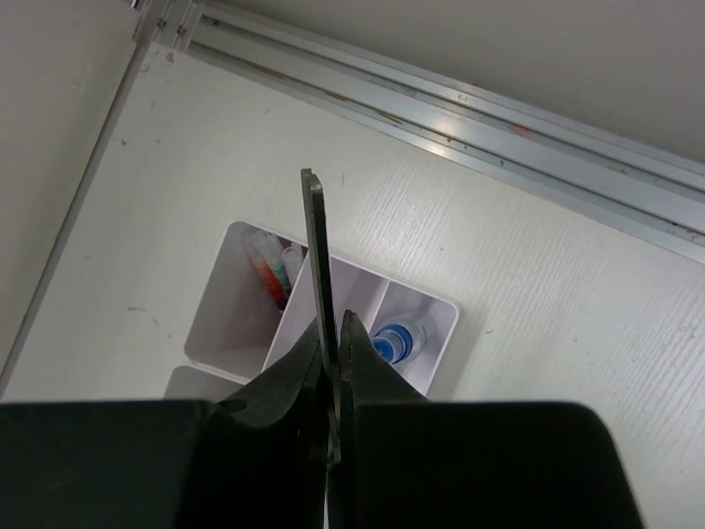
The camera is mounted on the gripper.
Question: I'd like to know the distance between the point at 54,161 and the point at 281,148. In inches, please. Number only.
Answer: 10.0

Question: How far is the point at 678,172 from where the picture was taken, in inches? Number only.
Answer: 13.1

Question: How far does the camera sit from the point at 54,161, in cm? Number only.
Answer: 45.5

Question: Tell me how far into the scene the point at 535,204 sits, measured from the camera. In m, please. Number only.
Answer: 0.343

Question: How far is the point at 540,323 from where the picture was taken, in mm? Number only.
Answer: 337

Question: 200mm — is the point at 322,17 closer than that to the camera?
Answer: No

